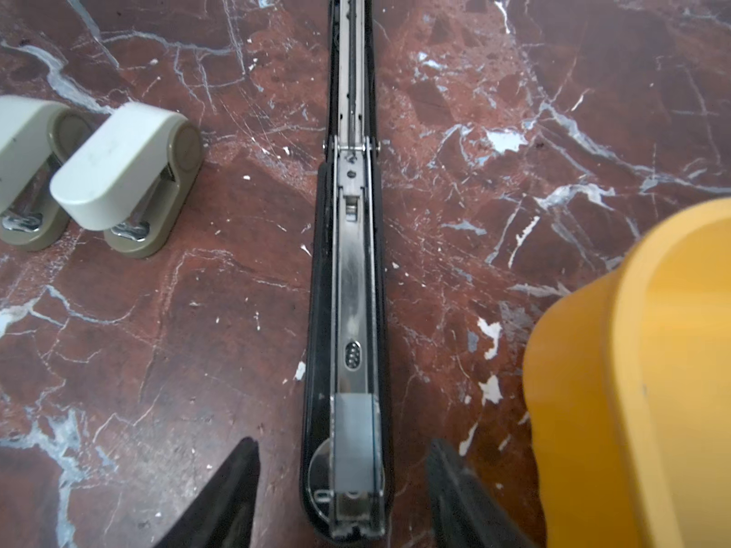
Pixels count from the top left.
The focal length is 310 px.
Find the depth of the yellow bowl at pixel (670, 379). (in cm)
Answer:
About 14.3cm.
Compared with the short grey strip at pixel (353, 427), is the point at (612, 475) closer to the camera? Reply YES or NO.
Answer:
YES.
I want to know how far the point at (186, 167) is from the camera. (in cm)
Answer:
About 14.6cm.
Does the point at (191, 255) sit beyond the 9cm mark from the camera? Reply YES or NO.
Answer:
YES.
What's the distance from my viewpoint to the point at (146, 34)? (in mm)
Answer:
About 182mm.
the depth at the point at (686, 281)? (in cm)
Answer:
About 13.1cm.
